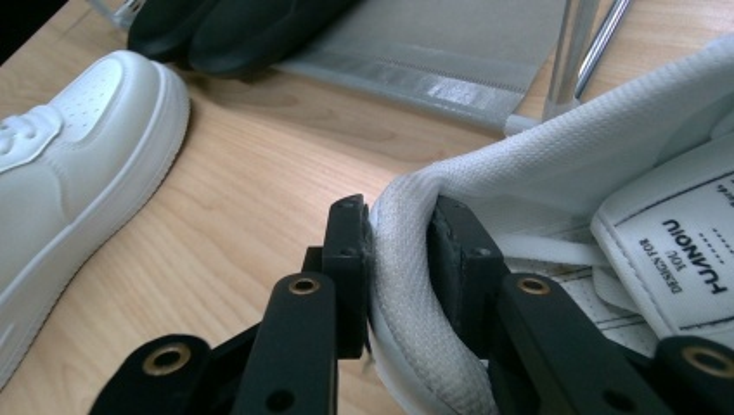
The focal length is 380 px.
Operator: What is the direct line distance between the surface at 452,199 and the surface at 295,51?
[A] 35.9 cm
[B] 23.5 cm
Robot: B
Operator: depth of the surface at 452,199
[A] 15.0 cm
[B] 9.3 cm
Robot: B
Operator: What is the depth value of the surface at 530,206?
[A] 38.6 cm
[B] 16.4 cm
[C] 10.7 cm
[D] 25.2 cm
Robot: C
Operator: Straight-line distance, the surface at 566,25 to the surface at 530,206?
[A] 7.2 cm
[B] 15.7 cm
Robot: A
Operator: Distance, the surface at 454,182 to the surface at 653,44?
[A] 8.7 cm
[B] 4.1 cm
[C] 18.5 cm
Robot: C
